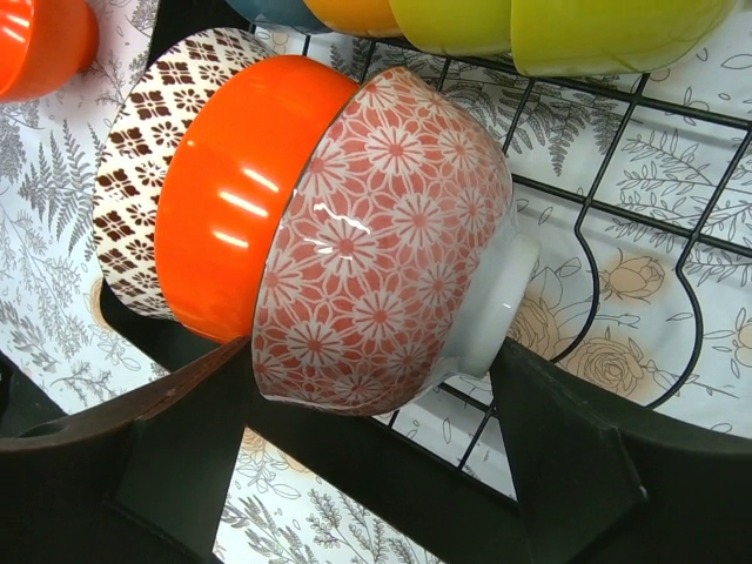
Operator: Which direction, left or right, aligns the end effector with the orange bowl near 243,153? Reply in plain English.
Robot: The side of the gripper that the orange bowl near 243,153 is on is the left.
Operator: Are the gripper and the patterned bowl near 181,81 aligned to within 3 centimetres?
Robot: No
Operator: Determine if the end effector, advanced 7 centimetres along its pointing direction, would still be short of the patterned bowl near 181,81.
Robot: No
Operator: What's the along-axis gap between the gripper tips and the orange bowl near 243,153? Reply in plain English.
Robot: The gripper's remaining advance to be level with the orange bowl near 243,153 is 1.1 inches.
